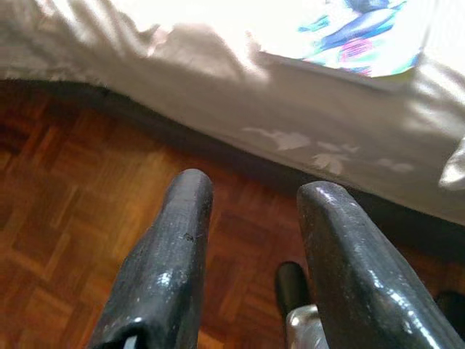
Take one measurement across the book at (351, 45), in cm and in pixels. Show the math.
Real span ≈ 16.3 cm
Endpoints: (260, 45), (423, 45)
Span in pixels = 423 - 260 = 163 px
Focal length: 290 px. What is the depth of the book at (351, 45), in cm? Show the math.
Distance from the camera = focal length × real span / span in pixels = 290 × 16.3 / 163 = 29.0 cm
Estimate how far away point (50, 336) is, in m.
0.798
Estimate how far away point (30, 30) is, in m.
0.471
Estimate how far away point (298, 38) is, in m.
0.316
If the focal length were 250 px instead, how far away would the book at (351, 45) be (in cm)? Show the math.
Distance from the camera = focal length × real span / span in pixels = 250 × 16.3 / 163 = 25.0 cm
